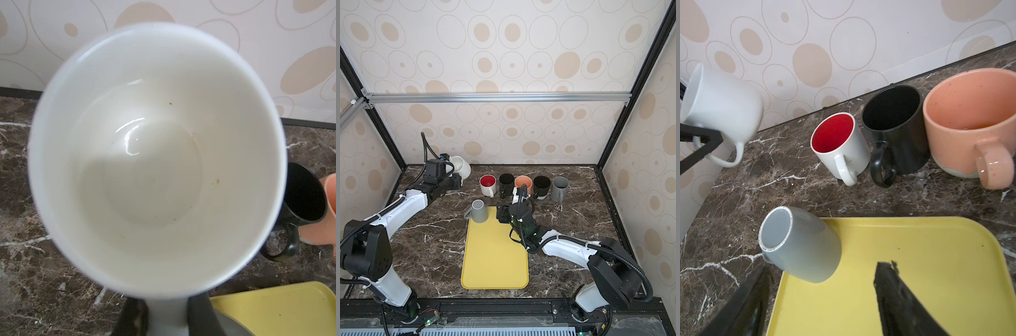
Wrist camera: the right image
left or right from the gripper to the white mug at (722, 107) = Left.
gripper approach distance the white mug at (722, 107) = 18.4 cm.
